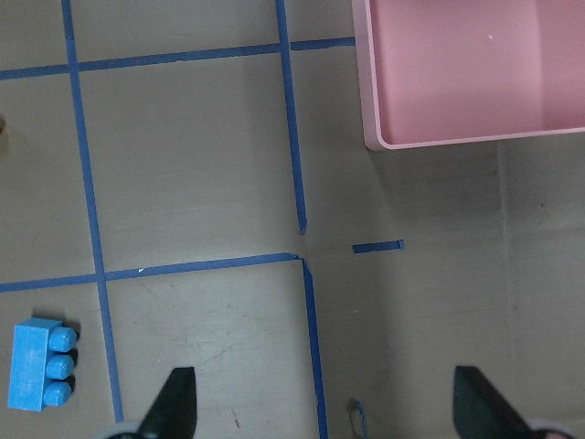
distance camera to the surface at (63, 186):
0.489 m
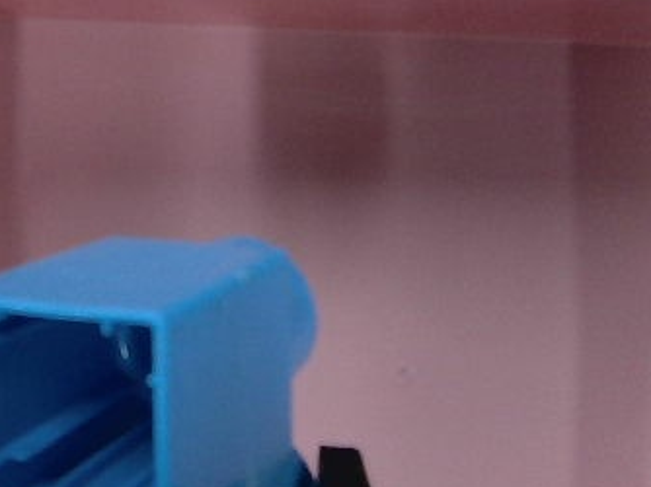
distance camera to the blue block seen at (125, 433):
0.177 m
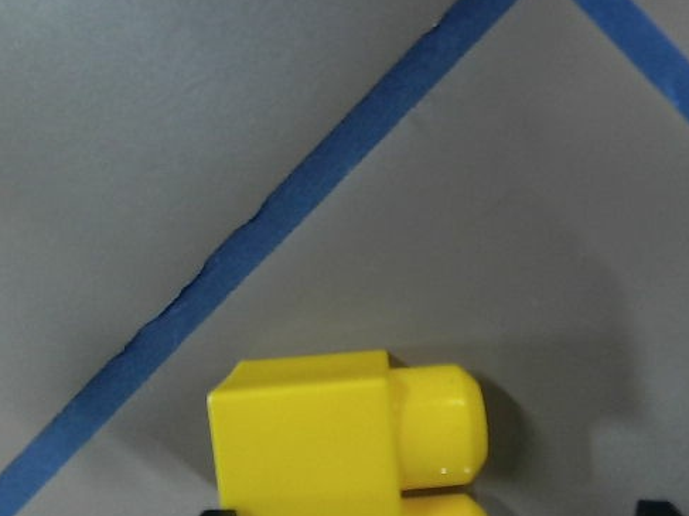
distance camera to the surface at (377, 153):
0.163 m
